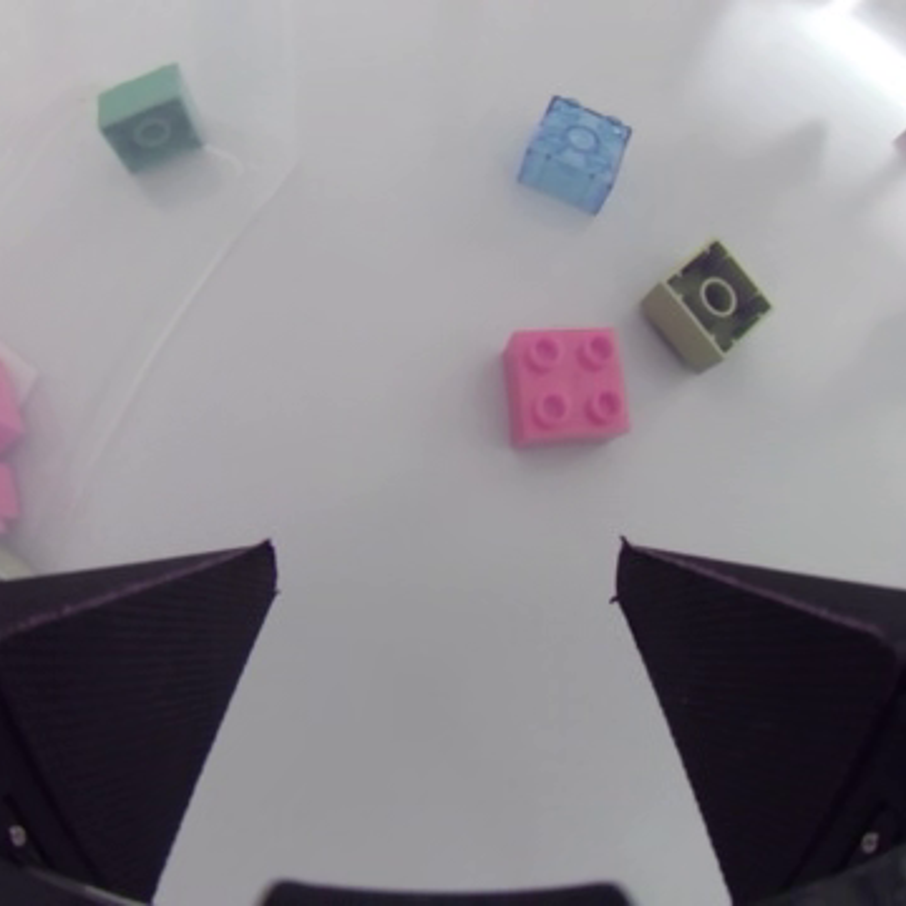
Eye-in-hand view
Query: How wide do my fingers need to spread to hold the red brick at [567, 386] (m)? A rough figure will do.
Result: 0.03 metres
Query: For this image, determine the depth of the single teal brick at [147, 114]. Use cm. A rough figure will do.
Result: 16 centimetres
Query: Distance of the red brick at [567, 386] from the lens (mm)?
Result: 160 millimetres
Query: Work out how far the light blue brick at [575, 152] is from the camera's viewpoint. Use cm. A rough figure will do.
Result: 18 centimetres
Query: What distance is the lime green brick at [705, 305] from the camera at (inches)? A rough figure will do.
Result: 6 inches
